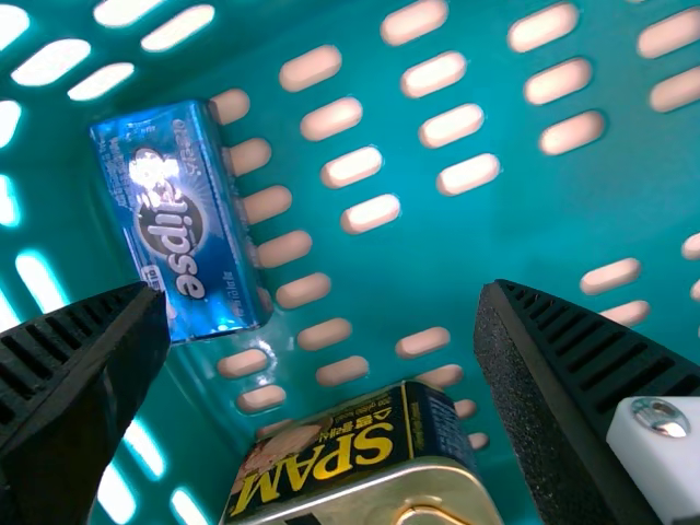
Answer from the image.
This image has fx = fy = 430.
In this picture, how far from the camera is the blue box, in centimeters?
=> approximately 13.8 cm
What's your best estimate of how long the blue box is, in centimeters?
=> approximately 7.6 cm
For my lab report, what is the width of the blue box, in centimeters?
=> approximately 3.9 cm
